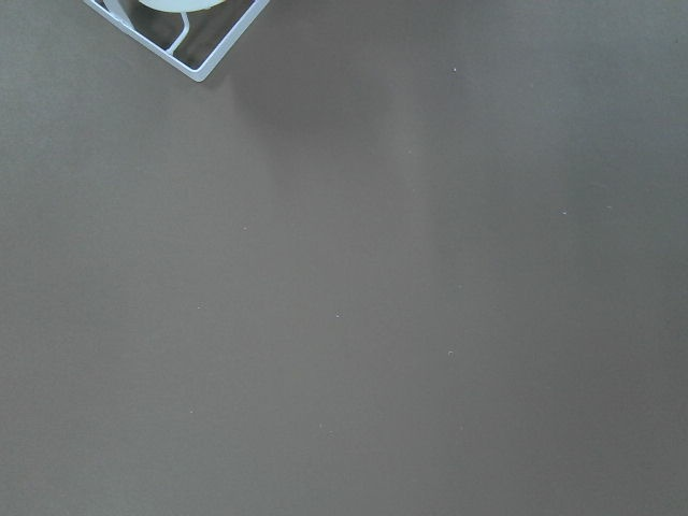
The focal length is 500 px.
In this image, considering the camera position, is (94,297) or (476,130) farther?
(476,130)

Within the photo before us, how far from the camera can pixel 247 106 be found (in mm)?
357

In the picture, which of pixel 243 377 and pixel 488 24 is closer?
pixel 243 377

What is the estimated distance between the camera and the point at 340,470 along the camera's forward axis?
1.071 feet

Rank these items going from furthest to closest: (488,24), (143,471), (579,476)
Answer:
(488,24) → (579,476) → (143,471)

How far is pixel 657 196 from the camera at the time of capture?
370 millimetres

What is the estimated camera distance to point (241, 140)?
354mm

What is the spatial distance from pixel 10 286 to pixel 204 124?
0.17 m

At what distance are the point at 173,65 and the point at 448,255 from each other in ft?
0.78

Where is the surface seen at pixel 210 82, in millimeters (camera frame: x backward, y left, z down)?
(-358, 96, -128)

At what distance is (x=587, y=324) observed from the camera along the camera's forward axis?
353mm

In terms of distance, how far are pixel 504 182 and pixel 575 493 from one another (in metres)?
0.22

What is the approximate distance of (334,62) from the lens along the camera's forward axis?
36.8 cm

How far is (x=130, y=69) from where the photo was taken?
0.35 meters

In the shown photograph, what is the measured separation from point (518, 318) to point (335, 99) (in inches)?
8.02

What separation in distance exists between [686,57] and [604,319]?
0.22 m

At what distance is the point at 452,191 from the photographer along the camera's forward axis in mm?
360

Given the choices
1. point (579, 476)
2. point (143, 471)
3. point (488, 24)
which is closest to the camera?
point (143, 471)

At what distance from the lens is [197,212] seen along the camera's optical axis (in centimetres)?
34.4

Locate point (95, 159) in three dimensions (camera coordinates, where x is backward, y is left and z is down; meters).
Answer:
(-0.343, 0.171, -0.070)

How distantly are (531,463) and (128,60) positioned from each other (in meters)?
0.40

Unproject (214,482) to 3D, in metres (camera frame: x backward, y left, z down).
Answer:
(-0.319, 0.083, 0.141)
